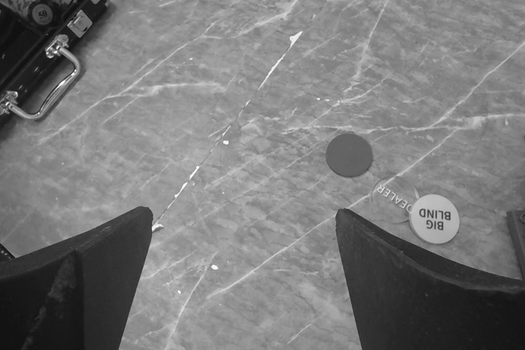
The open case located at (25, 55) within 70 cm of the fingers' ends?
Yes
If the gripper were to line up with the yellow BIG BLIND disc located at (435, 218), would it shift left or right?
right
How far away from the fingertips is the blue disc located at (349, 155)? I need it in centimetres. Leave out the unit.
23.7
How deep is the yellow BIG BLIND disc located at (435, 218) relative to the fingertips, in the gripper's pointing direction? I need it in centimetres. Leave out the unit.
9.4
